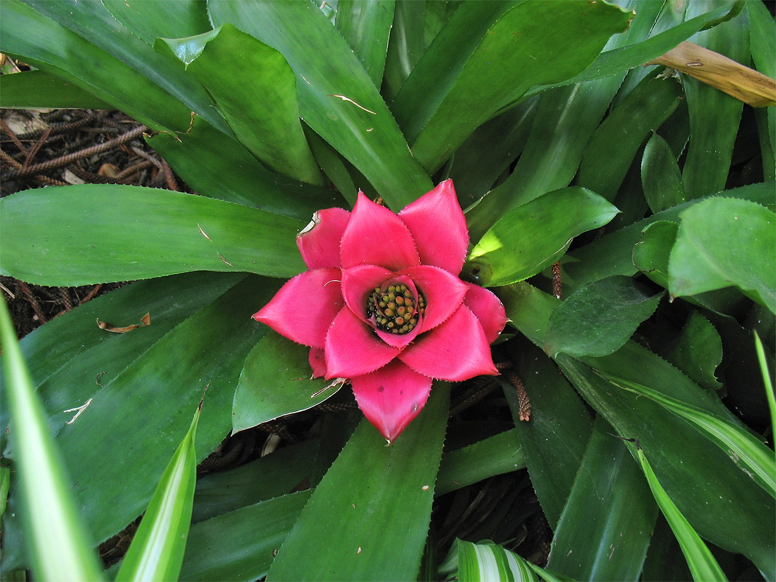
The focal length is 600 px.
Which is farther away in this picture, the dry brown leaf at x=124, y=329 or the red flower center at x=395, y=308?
That's the dry brown leaf.
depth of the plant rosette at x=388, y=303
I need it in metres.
The depth is 0.361 m.
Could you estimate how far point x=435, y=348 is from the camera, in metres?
Maybe 0.338 m.
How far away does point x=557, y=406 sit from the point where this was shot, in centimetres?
It's about 40.2 cm away.
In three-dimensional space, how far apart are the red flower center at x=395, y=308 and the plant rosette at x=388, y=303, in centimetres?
They're about 0.5 cm apart.
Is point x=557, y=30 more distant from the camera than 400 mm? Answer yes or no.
No
